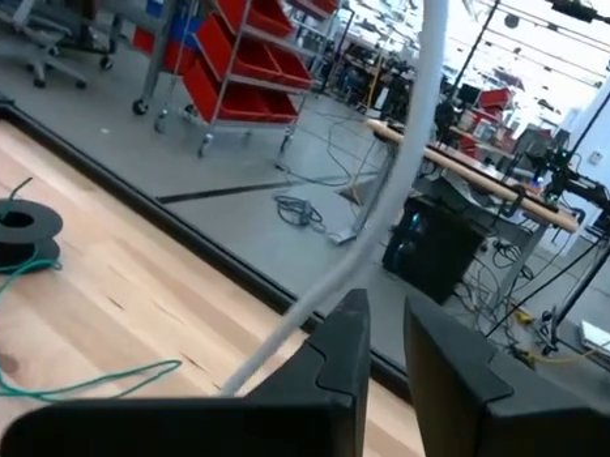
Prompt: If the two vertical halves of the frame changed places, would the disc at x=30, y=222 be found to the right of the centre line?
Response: yes

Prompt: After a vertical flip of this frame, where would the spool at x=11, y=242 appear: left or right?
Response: left

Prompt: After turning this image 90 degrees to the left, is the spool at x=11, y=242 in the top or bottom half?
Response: bottom

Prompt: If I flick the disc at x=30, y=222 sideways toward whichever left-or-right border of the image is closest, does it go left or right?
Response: left

